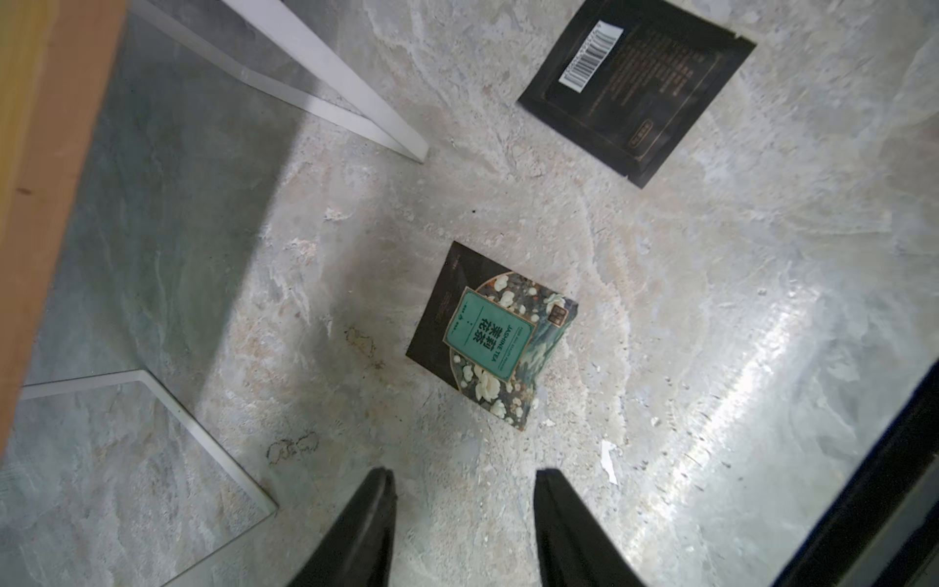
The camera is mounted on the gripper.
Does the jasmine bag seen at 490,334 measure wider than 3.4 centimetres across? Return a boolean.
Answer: true
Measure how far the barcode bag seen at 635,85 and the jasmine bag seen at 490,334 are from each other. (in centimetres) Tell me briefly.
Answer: About 15.4 centimetres.
